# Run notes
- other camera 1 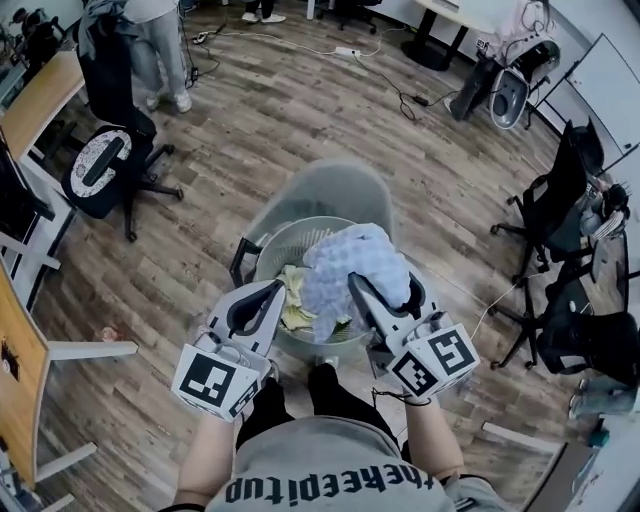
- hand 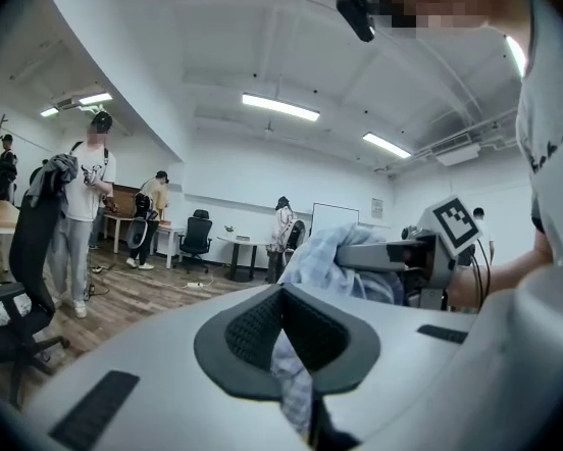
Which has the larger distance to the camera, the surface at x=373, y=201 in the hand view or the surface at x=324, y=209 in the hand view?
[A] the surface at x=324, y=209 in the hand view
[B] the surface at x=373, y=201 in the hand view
B
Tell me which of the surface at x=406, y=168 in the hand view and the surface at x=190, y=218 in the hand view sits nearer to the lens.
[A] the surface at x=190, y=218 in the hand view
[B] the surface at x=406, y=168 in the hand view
A
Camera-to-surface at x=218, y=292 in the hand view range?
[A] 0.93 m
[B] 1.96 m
B
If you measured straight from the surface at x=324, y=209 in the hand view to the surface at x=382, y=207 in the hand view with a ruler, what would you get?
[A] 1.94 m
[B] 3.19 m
A
